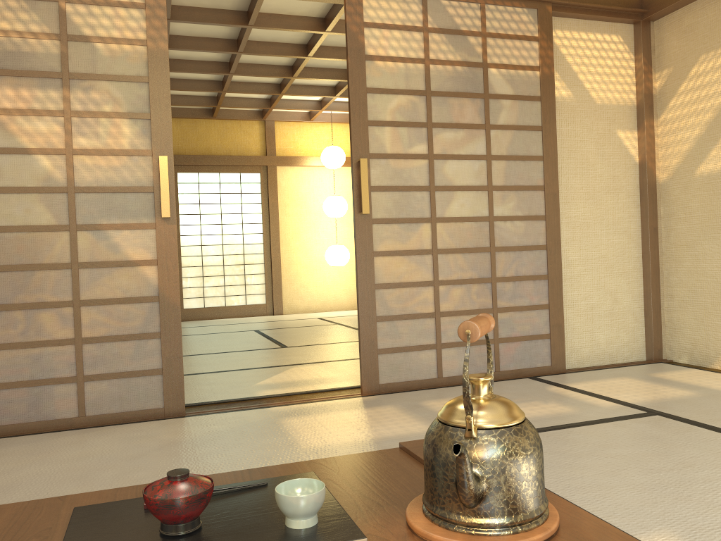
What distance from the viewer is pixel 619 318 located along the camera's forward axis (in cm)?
409

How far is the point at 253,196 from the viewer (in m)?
9.26

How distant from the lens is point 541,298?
379cm

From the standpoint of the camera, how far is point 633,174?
4133 millimetres

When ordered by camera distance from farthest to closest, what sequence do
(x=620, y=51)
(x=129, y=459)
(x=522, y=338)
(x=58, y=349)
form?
1. (x=620, y=51)
2. (x=522, y=338)
3. (x=58, y=349)
4. (x=129, y=459)

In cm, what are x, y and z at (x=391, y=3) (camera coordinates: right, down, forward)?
(17, -149, 349)

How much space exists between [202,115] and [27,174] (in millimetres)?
6330

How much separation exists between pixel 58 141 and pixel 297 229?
21.4 feet

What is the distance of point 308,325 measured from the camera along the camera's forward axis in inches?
293

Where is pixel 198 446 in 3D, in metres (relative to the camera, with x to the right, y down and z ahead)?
(-0.66, 0.72, 2.56)

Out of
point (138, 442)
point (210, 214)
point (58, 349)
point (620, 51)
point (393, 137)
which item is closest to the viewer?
point (138, 442)

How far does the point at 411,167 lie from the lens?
3.52 meters

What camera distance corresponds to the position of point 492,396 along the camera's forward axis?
35.9 inches

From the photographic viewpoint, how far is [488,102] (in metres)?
3.67

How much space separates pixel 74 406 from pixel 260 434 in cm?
97

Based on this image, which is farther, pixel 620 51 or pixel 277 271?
pixel 277 271

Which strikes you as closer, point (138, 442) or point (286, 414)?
point (138, 442)

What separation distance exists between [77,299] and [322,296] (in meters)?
6.65

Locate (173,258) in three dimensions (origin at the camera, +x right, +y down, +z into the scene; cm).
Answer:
(-93, -6, 311)

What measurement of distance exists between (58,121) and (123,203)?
0.48 meters

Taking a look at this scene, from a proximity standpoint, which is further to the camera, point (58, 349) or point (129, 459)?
point (58, 349)

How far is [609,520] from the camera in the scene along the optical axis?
1678 millimetres

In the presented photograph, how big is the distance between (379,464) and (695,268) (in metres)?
3.41
